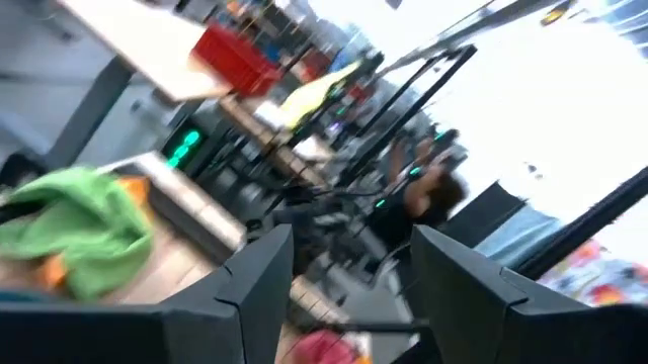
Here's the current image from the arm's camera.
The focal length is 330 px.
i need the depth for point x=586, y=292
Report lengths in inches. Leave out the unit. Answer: 88
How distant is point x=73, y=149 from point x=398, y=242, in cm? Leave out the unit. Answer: 191
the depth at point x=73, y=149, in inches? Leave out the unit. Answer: 65
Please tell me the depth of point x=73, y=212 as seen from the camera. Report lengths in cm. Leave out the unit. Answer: 49
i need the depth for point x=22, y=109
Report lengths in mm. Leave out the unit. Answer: 1927
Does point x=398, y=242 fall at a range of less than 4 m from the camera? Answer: yes
